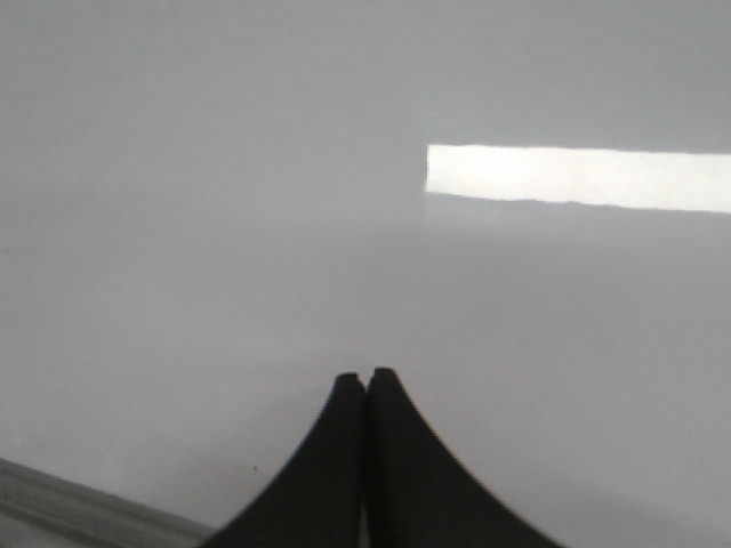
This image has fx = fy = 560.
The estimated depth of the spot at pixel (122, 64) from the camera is 7in.
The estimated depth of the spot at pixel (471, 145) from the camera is 6in.
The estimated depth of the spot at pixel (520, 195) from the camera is 6in.
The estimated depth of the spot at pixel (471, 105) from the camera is 6in.
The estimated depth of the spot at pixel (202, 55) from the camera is 7in.
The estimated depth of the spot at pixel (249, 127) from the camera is 7in.
